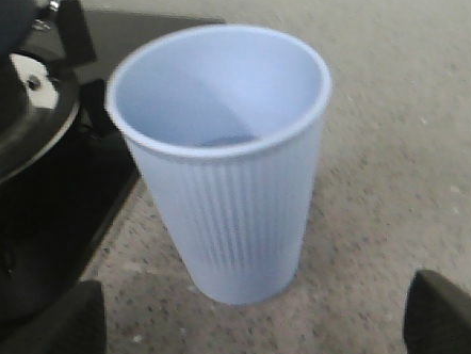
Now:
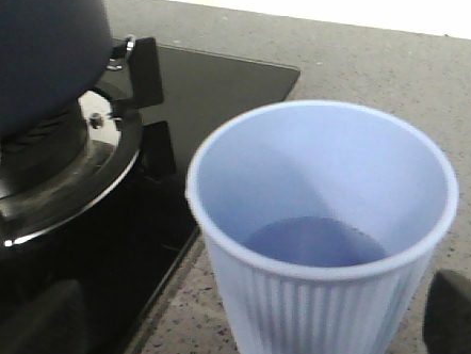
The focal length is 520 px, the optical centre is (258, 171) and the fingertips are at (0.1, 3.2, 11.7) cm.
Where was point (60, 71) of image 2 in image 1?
out of view
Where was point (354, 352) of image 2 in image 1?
[267, 230]
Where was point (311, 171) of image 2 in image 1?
[221, 91]
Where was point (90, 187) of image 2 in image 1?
[35, 139]
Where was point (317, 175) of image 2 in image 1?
[226, 94]
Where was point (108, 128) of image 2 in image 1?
[46, 89]
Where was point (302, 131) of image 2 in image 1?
[206, 56]
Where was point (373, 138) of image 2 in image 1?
[269, 55]
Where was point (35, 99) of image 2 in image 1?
out of view
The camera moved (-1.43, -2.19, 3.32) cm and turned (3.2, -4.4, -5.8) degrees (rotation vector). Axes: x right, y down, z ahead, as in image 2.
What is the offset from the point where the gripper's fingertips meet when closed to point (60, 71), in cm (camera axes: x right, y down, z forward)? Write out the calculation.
In image 1: out of view, so can't triangulate
Depth by eye ≈ 25.9 cm
Right of the camera = (x − centre x) × depth ÷ focal length = (60 − 258) × 25.9 ÷ 520 = -9.9 cm
Down from the camera = (y − centre y) × depth ÷ focal length = (71 − 171) × 25.9 ÷ 520 = -5.0 cm
Offset = (right, down, depth) − fingertips = (-9.9, -5.0, 25.9) − (0.1, 3.2, 11.7) = (-10.0, -8.2, 14.2) cm
Between the fingers? no
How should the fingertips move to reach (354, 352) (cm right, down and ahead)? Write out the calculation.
In image 1: (267, 230)
Lens distortion: small
Without the rotation = (267, 230) rotated by (-3.2, 4.4, 5.8) degrees = (300, 263)
Shift in y = 263 − 352 = -89 px
Pixels from centre = 263 − 171 = 92 px
Depth = (focal length × move down − pixels from centre × move ahead) ÷ shift = (520 × (-2.19) − 92 × 3.32) ÷ (-89) = (-1138.8 − 305.44) ÷ (-89) = -1444.24 ÷ (-89) = 16.2 cm
Right of the camera = (x − centre x) × depth ÷ focal length = (354 − 258) × 16.2 ÷ 520 = 3.0 cm
Down from the camera = (y − centre y) × depth ÷ focal length = (352 − 171) × 16.2 ÷ 520 = 5.6 cm
Offset = (right, down, depth) − fingertips = (3.0, 5.6, 16.2) − (0.1, 3.2, 11.7) = (2.9, 2.4, 4.5) cm
Between the fingers? no
